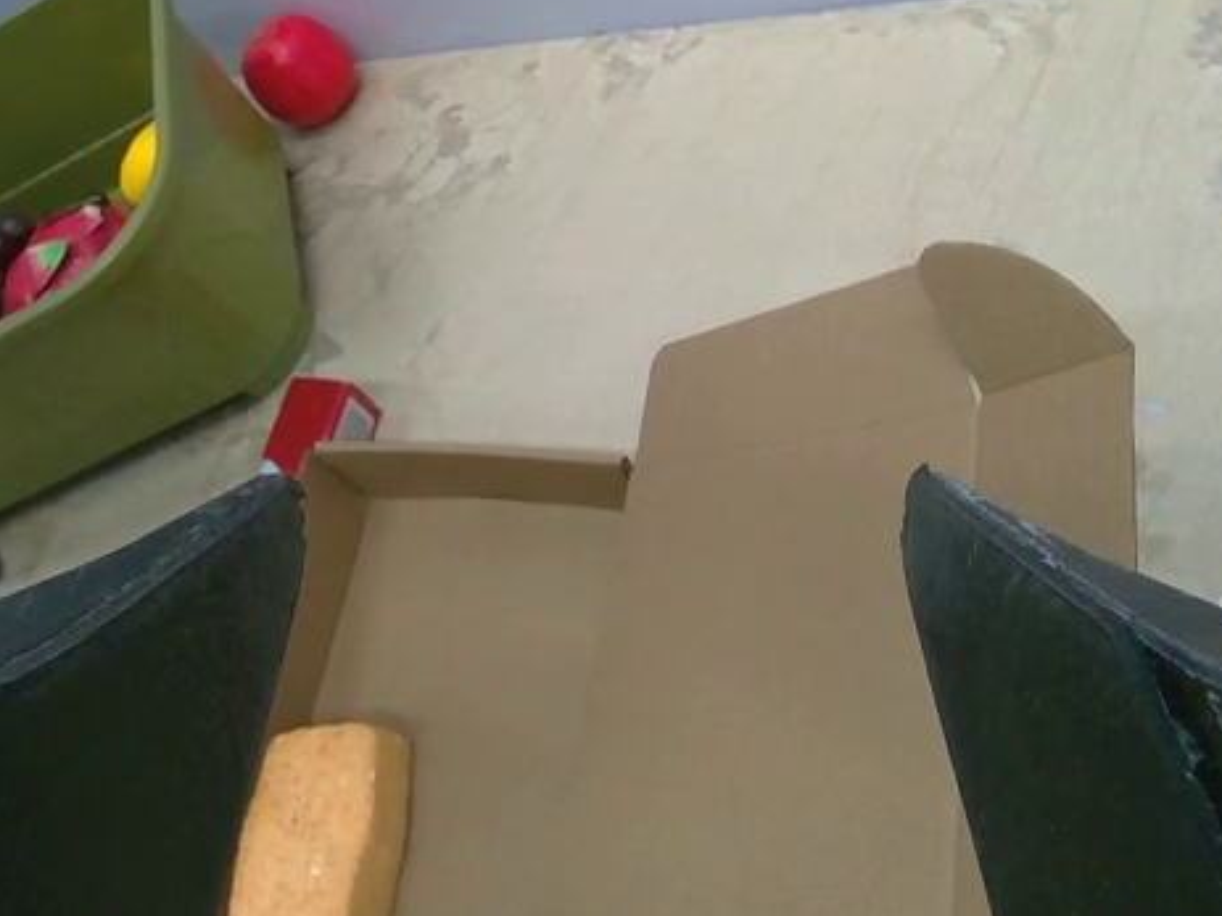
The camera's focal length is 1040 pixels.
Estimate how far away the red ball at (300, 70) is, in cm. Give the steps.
Real size ≈ 7.6 cm
Endpoints: (259, 30), (340, 110)
Size in pixels = √((340 − 259)² + (110 − 30)²) = 114 px
Distance = focal length × real size ÷ size in pixels = 1040 × 7.6 ÷ 114 = 69.3 cm
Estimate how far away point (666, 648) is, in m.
0.408
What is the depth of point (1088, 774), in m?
0.091
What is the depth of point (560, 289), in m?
0.620
